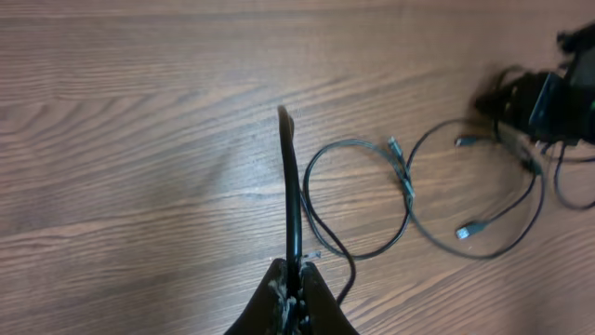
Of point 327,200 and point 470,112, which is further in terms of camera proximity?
point 470,112

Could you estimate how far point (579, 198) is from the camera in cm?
49.5

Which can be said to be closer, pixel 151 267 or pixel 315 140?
pixel 151 267

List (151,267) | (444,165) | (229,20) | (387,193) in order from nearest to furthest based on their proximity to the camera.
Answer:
(151,267) → (229,20) → (387,193) → (444,165)

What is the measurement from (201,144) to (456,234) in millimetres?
360

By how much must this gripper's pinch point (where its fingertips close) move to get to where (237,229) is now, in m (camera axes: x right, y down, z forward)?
(-0.068, 0.035, 0.245)

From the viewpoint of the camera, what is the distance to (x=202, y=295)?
12.76 inches

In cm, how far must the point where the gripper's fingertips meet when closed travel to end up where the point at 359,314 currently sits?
32.3

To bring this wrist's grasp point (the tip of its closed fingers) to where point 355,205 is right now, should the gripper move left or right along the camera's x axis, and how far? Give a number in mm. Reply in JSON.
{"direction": "right", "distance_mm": 73}

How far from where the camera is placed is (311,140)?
0.37 metres

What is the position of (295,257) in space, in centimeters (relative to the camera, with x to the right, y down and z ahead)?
(-0.1, 2.7, 9.2)

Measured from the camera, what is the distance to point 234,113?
1.150 ft

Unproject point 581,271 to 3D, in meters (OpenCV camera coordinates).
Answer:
(0.455, 0.166, 0.482)

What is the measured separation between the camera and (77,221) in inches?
11.73

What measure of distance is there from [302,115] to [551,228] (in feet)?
1.44

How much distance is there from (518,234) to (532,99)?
0.22 meters

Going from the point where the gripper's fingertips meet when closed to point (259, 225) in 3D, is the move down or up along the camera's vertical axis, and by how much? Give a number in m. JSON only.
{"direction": "down", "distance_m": 0.032}

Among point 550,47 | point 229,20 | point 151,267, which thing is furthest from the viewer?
point 550,47

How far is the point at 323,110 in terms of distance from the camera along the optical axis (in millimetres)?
382

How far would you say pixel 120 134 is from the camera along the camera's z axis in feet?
1.03

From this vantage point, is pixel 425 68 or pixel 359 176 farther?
pixel 425 68

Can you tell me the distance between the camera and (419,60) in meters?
0.43

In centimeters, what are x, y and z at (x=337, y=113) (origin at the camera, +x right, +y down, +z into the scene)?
(4.9, -6.9, 38.7)

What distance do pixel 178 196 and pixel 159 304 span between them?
0.11 meters

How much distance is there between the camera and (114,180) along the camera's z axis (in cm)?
31.0

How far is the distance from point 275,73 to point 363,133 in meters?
0.14

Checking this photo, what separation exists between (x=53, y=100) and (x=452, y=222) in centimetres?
50.0
